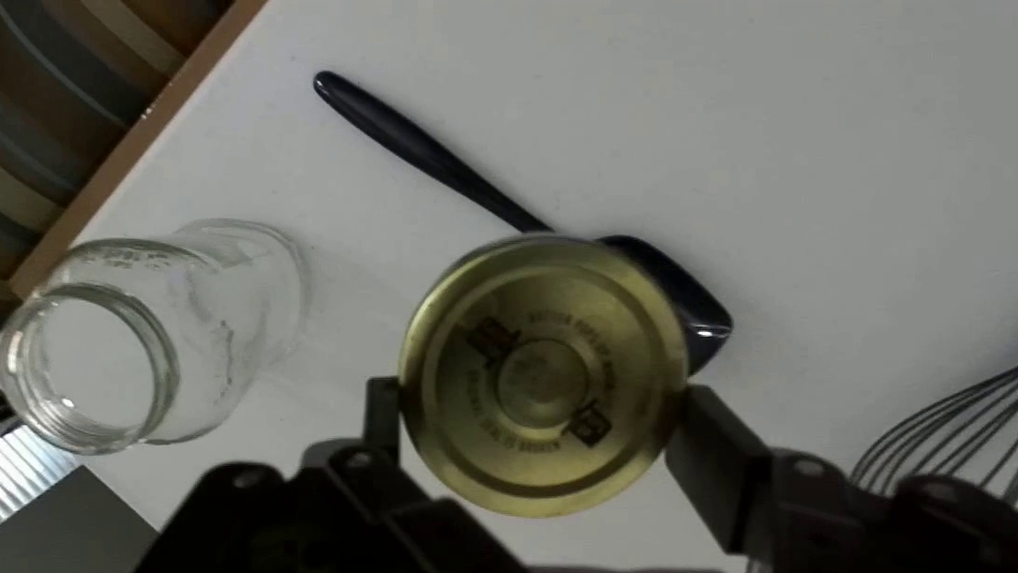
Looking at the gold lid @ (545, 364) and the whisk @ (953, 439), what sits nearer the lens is the gold lid.
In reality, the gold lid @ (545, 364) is 0.065 meters wide.
